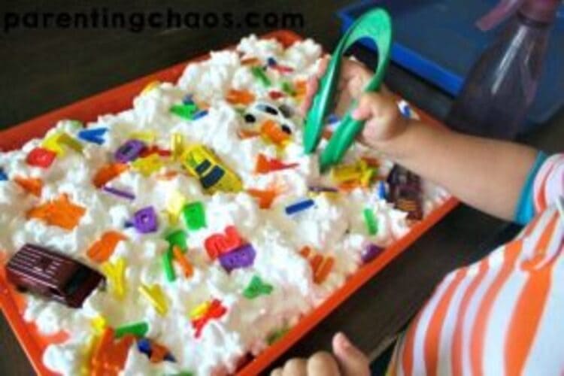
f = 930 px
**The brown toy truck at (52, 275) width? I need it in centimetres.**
3.4 centimetres

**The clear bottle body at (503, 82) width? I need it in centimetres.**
6.5 centimetres

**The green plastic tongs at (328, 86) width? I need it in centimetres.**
4.6 centimetres

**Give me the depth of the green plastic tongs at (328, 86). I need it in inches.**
31.7 inches

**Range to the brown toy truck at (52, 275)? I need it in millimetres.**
710 millimetres

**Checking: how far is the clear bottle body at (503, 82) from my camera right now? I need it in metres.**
0.891 metres

